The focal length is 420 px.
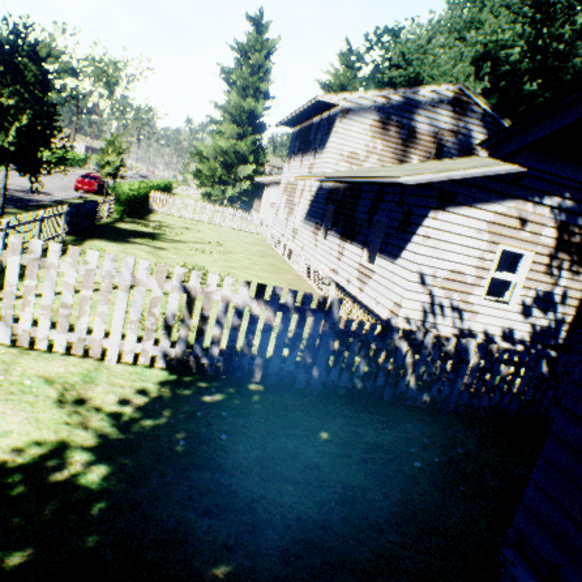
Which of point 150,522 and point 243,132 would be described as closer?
point 150,522

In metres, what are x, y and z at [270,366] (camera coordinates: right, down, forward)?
(-0.40, 1.38, 7.85)

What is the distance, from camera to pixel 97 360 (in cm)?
721

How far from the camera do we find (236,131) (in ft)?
149

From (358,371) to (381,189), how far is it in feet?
22.7

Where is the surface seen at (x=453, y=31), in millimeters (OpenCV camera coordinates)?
(12723, -20474, 32948)

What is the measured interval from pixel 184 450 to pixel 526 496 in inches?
152

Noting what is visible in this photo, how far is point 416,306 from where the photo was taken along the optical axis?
1089cm

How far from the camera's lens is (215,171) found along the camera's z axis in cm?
4566

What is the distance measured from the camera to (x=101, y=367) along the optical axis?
703 cm

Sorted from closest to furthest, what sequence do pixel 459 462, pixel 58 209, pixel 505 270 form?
pixel 459 462
pixel 58 209
pixel 505 270

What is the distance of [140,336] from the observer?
28.5 ft

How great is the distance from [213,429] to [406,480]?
289cm

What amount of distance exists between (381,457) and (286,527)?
2.41 m

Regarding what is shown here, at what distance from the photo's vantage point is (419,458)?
6982mm

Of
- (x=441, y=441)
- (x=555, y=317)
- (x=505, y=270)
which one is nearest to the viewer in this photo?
(x=441, y=441)

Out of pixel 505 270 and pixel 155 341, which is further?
pixel 505 270

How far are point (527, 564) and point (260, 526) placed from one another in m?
2.52

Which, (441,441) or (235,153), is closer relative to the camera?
(441,441)

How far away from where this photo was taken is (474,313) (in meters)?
11.3

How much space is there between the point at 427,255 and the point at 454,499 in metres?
5.91

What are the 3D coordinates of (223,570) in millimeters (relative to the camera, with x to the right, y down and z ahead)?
(-650, 2646, 4051)

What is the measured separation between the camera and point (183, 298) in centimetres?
1205
